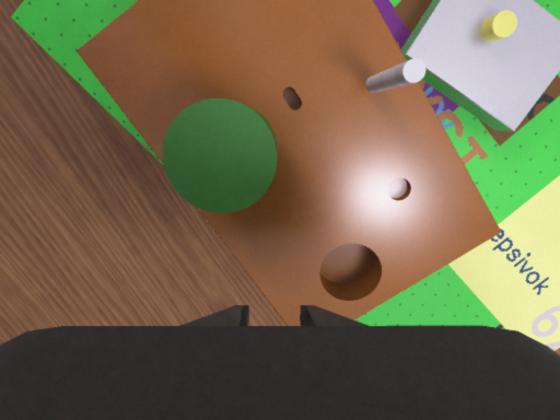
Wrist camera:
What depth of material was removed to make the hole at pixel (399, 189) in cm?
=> 0.5
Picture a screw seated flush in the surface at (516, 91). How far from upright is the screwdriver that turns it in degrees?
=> 0
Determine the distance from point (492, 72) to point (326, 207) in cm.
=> 11.7
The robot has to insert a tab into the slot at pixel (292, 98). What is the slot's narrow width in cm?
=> 0.5
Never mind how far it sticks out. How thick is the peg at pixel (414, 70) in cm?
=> 0.6
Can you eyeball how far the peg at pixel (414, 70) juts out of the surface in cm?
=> 4.3
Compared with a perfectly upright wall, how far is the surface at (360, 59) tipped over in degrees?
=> 90
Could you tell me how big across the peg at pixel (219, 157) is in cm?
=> 3.4
